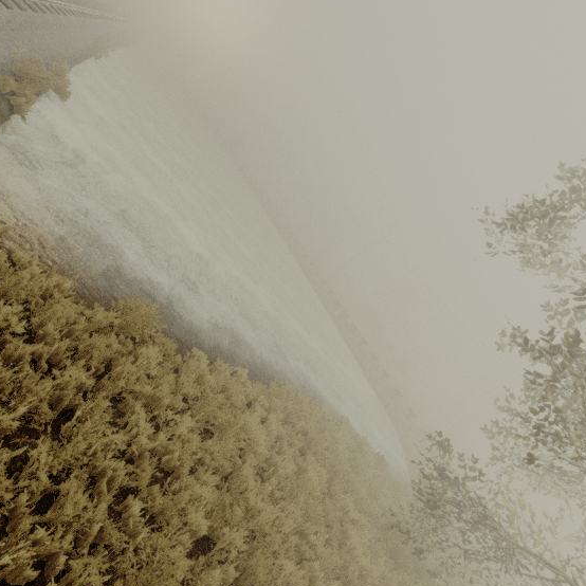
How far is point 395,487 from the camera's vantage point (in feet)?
41.4

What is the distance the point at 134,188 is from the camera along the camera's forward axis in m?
12.1

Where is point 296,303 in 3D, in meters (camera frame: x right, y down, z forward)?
(0.20, 0.69, 25.02)

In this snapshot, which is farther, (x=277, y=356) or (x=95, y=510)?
(x=277, y=356)

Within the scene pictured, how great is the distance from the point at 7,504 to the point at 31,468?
317 millimetres

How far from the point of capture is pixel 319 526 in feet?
23.8

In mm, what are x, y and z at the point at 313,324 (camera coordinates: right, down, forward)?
(1447, 2253, 25256)

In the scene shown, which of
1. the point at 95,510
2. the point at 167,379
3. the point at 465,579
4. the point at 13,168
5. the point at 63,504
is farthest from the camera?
the point at 465,579

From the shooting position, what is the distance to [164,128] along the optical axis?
26460 mm

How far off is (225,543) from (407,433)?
23162mm

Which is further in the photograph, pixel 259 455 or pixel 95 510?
pixel 259 455

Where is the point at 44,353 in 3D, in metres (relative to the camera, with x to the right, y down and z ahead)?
(-3.30, 0.80, 4.37)

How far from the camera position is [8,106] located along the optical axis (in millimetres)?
7491

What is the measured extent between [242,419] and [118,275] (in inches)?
163

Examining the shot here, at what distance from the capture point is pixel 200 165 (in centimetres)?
2953

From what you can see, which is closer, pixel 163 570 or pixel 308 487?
pixel 163 570

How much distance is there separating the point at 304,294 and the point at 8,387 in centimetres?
2763

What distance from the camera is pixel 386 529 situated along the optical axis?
34.4ft

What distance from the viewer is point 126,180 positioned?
11.9 meters

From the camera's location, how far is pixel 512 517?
32.4 ft

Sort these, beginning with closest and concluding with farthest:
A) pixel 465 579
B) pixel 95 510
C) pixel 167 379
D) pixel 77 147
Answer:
pixel 95 510 < pixel 167 379 < pixel 77 147 < pixel 465 579
